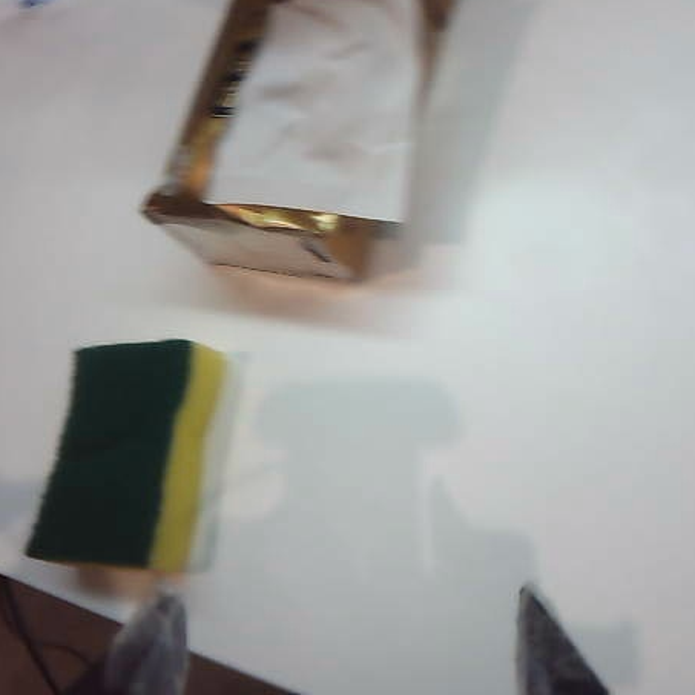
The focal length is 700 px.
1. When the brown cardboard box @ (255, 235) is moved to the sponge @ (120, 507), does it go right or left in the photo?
left
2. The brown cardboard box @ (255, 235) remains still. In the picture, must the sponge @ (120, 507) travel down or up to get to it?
up
